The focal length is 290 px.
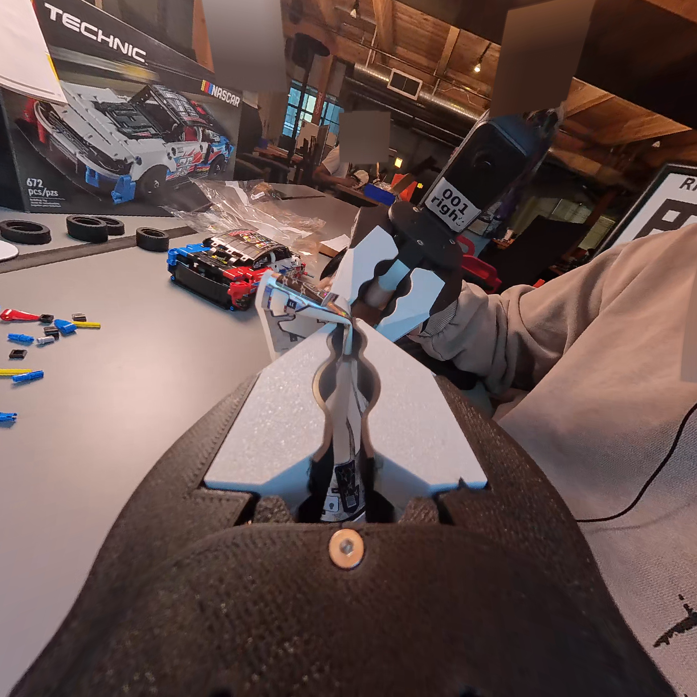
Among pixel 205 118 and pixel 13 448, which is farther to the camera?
pixel 205 118

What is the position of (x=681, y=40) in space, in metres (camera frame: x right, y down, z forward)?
(3.043, -2.814, 2.675)

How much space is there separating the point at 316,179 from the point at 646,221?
2765 millimetres

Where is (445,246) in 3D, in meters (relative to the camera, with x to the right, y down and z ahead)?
(0.078, -0.083, 0.237)

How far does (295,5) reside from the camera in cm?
445.1

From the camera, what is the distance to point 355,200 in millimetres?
2845

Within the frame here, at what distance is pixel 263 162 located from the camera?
141.5 cm

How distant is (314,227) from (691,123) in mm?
4748

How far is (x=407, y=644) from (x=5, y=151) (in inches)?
24.80

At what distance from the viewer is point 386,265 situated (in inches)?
8.09

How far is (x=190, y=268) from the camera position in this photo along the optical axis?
1.297 ft

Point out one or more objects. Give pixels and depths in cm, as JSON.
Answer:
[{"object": "glossy printed sticker sheet", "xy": [290, 320], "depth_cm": 12.5}]

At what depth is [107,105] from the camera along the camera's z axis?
0.43 meters

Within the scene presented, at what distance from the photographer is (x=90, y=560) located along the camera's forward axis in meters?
0.15

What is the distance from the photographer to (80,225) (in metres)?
0.40

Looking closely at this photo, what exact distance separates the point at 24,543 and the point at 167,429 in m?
0.09

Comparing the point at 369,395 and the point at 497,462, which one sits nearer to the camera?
the point at 497,462

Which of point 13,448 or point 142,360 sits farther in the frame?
point 142,360
